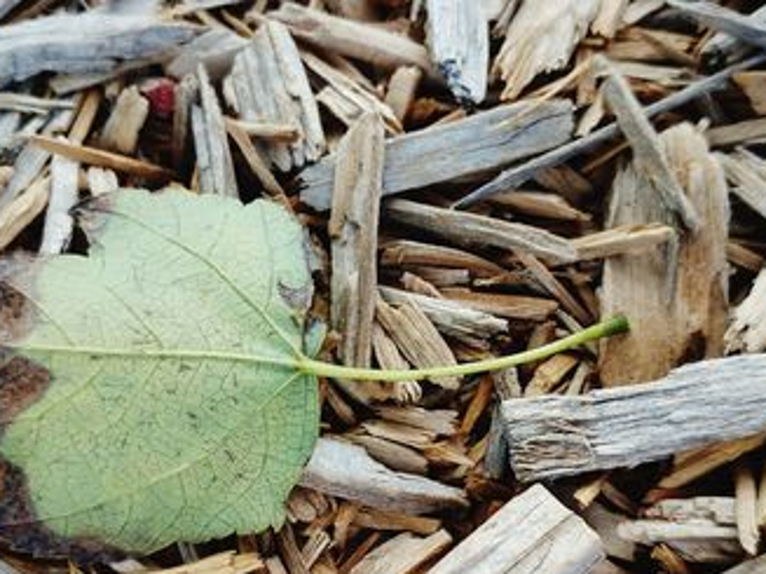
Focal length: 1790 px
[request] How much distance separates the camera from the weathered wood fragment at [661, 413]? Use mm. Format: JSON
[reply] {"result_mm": 287}
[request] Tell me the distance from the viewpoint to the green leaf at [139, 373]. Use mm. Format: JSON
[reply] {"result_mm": 285}
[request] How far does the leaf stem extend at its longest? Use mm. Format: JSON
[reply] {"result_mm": 55}
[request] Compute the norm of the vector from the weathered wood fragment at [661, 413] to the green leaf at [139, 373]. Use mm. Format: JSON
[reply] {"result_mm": 84}
